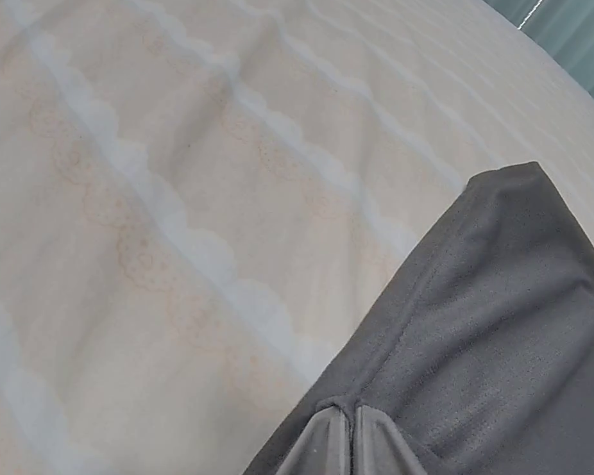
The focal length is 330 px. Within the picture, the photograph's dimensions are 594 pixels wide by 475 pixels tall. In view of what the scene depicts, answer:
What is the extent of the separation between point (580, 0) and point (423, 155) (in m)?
1.513

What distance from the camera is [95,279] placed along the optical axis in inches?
4.14

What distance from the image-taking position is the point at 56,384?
85mm

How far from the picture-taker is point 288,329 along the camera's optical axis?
118 millimetres

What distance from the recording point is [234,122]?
162 mm

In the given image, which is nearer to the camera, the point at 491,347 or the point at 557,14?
the point at 491,347

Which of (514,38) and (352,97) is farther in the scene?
(514,38)

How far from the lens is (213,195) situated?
0.452 feet

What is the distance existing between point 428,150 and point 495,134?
114 millimetres

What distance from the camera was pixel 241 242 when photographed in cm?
13.1

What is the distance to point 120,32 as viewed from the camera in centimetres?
17.3

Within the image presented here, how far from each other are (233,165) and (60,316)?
9.2 centimetres

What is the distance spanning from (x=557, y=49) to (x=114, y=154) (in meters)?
1.654

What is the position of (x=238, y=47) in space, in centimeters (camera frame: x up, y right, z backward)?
(12.1, -4.0, -19.7)

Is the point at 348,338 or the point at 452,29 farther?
the point at 452,29

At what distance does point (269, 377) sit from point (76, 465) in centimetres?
6.6

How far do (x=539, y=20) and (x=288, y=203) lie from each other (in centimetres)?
160.6

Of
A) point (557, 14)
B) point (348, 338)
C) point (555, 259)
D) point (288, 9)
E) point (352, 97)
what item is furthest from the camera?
point (557, 14)

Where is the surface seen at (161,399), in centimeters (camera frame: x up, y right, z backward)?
(-4.9, -4.2, -9.4)

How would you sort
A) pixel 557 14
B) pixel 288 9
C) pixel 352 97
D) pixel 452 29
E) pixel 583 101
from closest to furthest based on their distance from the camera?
pixel 352 97 → pixel 288 9 → pixel 452 29 → pixel 583 101 → pixel 557 14

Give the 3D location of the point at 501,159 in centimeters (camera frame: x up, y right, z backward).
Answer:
(6.6, 16.6, -23.8)

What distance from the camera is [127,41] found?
170mm

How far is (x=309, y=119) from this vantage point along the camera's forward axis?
182 mm
